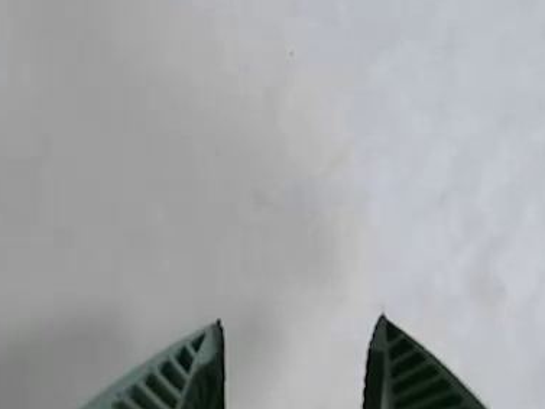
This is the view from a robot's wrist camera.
The range from the camera to the spot at pixel (190, 321) is 15.2 cm.
The range from the camera to the spot at pixel (276, 366) is 15.0 cm.
The range from the camera to the spot at pixel (503, 125) is 14.9 cm.
The range from the camera to the spot at pixel (359, 310) is 14.9 cm.
The range from the camera to the spot at pixel (213, 2) is 14.8 cm.
The range from the camera to the spot at pixel (123, 310) is 15.2 cm.
The 3D distance between the spot at pixel (99, 26) and the spot at pixel (359, 310) comes to 8.8 cm.
